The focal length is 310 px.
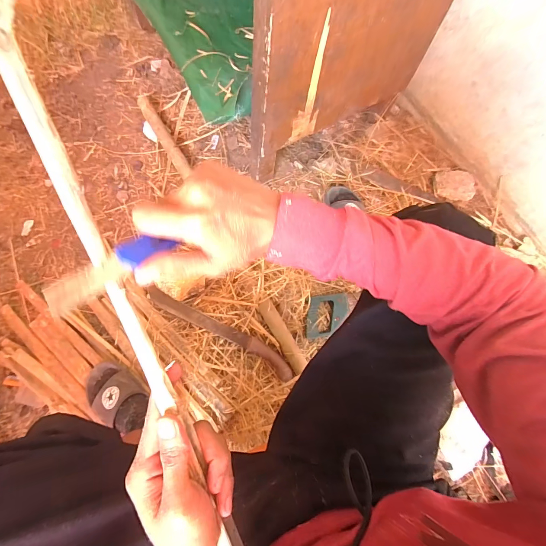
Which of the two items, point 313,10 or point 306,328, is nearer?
point 313,10

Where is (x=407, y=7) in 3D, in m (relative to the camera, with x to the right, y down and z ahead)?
(0.283, -0.558, 0.643)

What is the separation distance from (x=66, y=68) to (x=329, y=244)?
46.65 inches

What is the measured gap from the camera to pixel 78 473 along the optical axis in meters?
0.33

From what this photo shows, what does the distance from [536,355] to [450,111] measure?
0.89m

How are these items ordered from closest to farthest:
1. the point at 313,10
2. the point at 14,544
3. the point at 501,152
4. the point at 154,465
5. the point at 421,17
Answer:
1. the point at 154,465
2. the point at 14,544
3. the point at 313,10
4. the point at 421,17
5. the point at 501,152

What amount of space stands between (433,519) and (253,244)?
0.26m

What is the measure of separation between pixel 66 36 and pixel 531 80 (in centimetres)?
129.2

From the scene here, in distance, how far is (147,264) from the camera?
0.21 metres

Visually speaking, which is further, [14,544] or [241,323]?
[241,323]

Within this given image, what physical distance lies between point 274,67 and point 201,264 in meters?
0.49

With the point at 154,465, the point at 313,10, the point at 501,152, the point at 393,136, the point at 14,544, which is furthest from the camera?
the point at 393,136

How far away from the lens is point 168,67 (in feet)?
3.32

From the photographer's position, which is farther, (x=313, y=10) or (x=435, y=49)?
(x=435, y=49)

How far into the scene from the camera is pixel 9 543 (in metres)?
0.26

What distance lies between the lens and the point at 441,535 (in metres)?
0.23

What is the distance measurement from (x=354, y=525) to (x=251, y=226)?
31.8cm

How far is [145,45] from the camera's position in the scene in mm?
1029

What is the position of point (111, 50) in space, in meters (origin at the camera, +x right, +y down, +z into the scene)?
(-0.539, -0.741, 1.022)

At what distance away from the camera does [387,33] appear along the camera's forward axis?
2.198ft

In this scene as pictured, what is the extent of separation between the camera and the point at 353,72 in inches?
27.46

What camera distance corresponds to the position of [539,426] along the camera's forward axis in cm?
20.0

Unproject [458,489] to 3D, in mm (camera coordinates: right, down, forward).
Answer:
(421, 491, 693)
